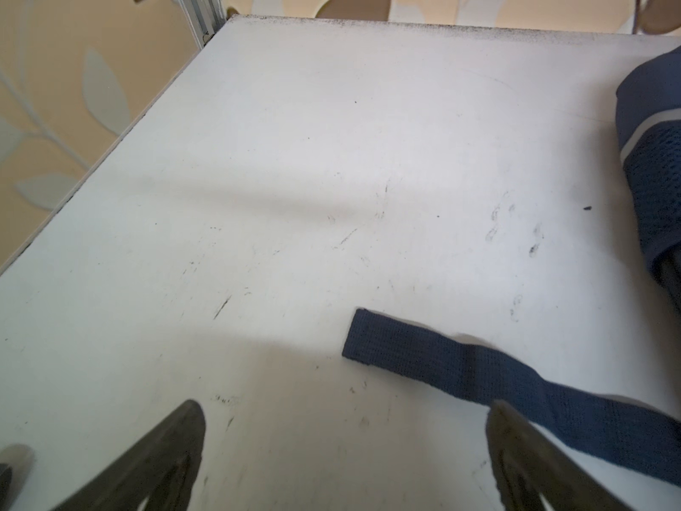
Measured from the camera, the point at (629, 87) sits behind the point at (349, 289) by 31 millimeters.
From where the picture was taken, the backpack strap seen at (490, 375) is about 131 millimeters away.
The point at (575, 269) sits 158 millimeters from the camera.
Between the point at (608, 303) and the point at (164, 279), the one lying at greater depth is the point at (164, 279).
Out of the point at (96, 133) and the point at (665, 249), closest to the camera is the point at (665, 249).
